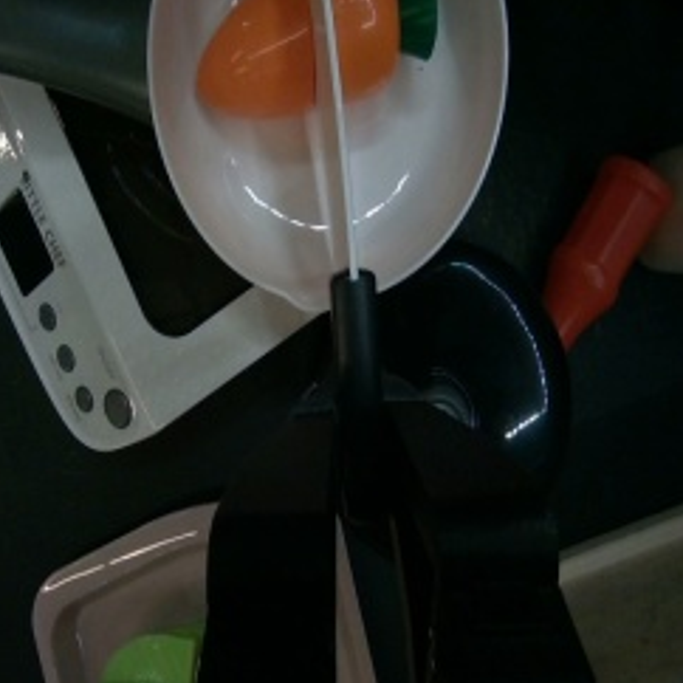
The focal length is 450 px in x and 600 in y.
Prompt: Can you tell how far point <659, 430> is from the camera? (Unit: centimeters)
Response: 21.8 cm

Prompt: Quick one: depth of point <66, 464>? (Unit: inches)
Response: 7.9 in

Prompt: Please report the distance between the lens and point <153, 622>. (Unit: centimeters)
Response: 20.7 cm

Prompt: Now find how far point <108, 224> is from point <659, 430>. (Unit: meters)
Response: 0.262 m

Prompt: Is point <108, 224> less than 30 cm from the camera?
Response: yep

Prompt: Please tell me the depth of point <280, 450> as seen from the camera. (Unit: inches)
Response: 3.6 in

